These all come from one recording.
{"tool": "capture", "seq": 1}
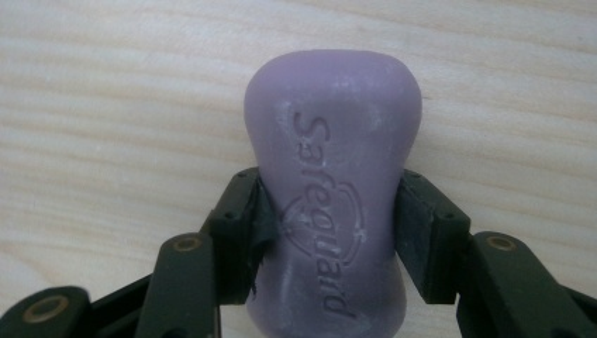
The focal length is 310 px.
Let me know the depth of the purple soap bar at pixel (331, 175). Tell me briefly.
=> Maybe 7.3 cm.
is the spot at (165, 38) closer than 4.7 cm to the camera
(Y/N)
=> N.
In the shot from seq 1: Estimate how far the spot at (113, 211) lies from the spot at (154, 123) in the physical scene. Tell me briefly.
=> Around 4.4 cm.
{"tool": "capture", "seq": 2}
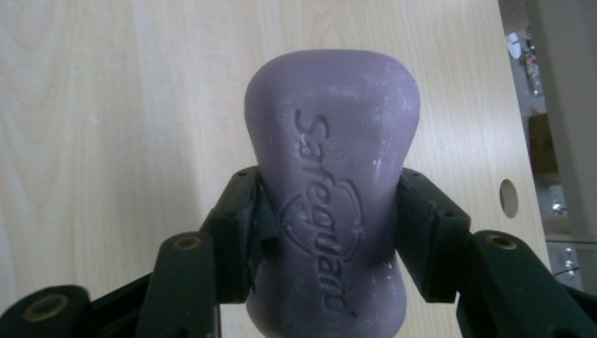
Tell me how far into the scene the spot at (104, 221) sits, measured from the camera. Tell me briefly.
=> Roughly 15.3 cm.
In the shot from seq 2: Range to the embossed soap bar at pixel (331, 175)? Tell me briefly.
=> Estimated at 7.0 cm.
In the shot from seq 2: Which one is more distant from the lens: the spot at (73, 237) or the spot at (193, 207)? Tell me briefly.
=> My answer is the spot at (193, 207).
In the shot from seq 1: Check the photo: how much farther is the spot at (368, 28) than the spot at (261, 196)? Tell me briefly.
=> The gap is 2.5 cm.
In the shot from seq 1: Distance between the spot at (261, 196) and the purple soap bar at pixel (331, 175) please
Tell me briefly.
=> Around 2.1 cm.
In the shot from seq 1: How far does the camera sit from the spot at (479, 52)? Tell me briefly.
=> Approximately 10.5 cm.
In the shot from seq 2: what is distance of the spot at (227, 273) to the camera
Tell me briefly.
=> Approximately 7.1 cm.
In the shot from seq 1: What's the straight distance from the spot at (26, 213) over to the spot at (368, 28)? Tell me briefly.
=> roughly 16.6 cm
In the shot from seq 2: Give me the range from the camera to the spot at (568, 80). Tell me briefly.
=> Around 144.3 cm.
